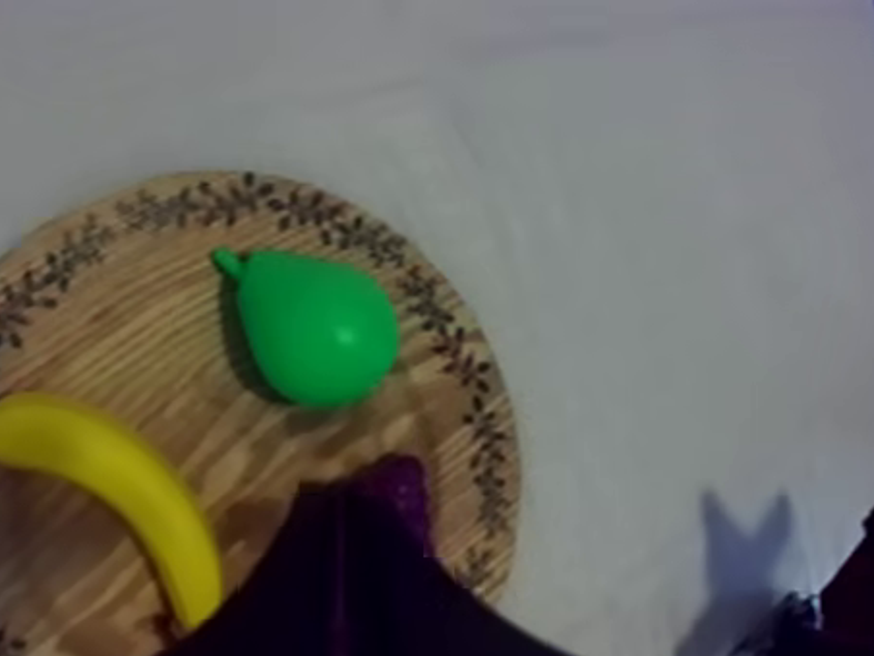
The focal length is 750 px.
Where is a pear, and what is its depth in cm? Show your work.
Position in the image: (320, 320)
Edges: (291, 254), (350, 401)
Size in pixels = √((350 - 291)² + (401 - 254)²) = 158 px
True size ≈ 7.7 cm
Depth = focal length × true size / size in pixels = 750 × 7.7 / 158 = 36.6 cm
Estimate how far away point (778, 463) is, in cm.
53.7
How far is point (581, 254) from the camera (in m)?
0.48
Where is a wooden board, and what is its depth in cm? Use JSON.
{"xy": [93, 322], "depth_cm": 35.6}
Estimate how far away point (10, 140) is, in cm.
35.5
